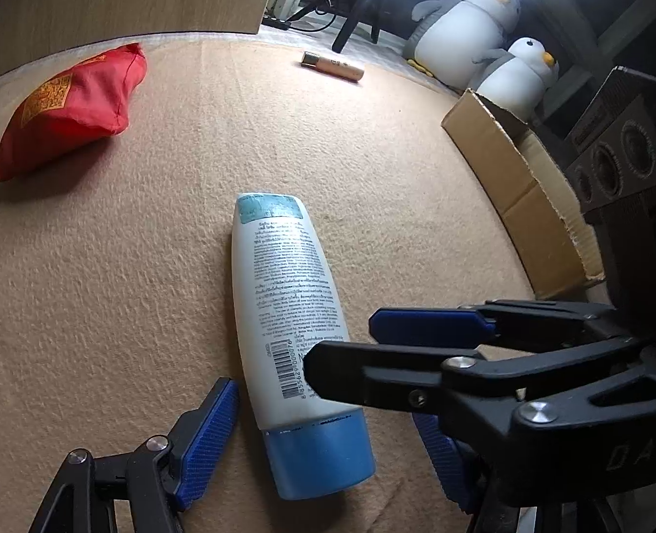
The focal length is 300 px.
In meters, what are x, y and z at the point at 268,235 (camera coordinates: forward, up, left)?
(0.134, 0.014, 0.027)

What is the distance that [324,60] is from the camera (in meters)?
0.285

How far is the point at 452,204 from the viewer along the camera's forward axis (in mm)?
254

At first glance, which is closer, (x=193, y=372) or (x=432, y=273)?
(x=193, y=372)

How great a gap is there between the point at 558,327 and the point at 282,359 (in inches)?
4.54

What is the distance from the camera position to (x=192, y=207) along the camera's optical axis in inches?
6.05

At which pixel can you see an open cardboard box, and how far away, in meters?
(520, 189), 0.255 meters

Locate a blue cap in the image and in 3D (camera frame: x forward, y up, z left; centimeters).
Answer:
(320, 458), at (9.3, -6.9, 0.3)

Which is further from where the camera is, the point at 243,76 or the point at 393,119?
the point at 393,119

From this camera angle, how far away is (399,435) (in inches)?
5.32

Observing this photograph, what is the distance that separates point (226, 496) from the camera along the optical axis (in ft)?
0.306

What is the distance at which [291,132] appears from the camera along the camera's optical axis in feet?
0.709

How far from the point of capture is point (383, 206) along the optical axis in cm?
21.2

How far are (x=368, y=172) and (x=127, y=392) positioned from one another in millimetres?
213

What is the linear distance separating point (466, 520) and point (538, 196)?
0.918 ft

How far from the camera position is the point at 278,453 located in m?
0.097

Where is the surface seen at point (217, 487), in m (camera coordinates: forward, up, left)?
(0.094, -0.090, 0.046)

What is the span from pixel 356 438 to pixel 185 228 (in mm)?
130

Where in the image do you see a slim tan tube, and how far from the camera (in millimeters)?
[333, 66], 292 millimeters

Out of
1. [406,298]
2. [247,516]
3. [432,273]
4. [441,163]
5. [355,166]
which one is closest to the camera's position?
[247,516]
